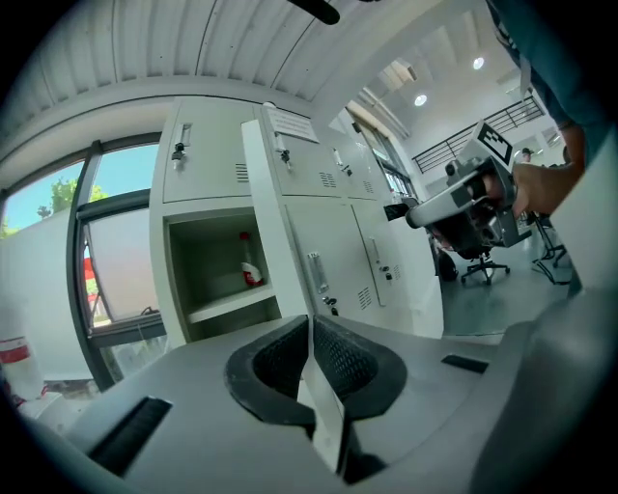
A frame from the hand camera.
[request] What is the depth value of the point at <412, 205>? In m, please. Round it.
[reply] It's 1.90 metres away.
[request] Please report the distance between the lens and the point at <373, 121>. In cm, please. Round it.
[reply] Close to 349 centimetres.
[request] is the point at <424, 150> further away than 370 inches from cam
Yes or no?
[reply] No.
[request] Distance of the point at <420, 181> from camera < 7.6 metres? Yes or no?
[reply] Yes.
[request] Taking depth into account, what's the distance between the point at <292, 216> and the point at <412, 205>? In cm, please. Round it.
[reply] 226 centimetres or so.
